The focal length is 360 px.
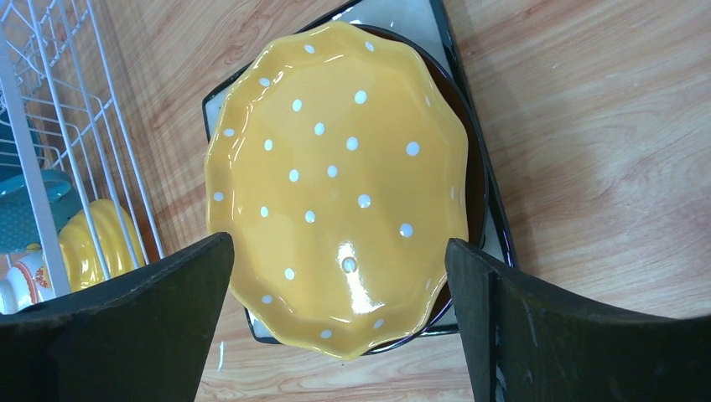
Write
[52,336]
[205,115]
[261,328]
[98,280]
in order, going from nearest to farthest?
1. [52,336]
2. [261,328]
3. [205,115]
4. [98,280]

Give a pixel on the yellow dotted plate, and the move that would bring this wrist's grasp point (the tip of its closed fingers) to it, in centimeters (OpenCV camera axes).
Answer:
(334, 192), offset (-0.4, -2.2, 7.2)

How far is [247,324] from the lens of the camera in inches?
12.75

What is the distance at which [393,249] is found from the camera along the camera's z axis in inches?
7.92

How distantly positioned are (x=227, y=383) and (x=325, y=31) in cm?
32.3

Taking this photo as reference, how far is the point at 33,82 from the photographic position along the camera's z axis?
50.8 centimetres

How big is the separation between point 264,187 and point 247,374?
188 mm

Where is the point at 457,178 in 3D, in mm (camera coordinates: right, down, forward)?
(51, -10, 173)

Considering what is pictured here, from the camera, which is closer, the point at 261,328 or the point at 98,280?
the point at 261,328

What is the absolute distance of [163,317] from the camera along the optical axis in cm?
9.5

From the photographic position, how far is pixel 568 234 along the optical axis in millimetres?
192

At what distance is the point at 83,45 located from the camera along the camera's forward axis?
44.3cm

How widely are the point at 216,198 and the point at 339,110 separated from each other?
0.118 meters

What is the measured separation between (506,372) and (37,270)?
1.677 ft

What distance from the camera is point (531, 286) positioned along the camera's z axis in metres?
0.091

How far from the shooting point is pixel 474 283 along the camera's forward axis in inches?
4.47

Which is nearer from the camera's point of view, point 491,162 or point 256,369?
point 491,162

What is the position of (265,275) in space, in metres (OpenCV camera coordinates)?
(-0.062, 0.055, 0.257)
